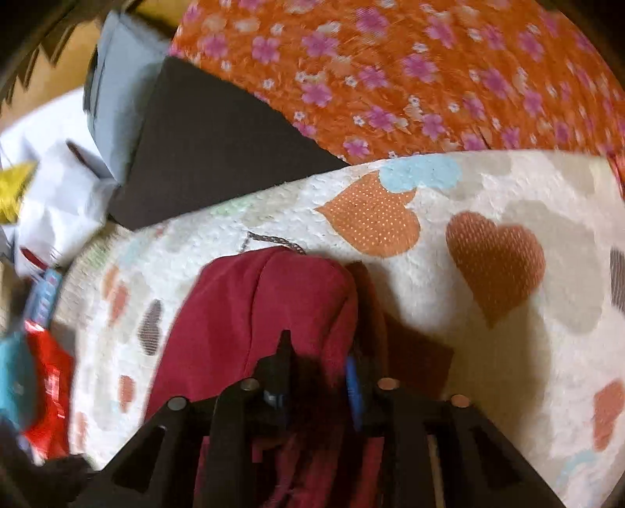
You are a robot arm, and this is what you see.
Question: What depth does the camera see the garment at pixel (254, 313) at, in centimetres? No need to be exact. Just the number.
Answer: 13

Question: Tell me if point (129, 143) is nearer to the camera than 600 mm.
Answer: Yes

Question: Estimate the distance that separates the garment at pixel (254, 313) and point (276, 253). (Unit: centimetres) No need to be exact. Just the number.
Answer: 5

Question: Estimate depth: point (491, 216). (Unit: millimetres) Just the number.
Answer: 162

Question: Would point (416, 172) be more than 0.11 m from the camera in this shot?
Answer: Yes

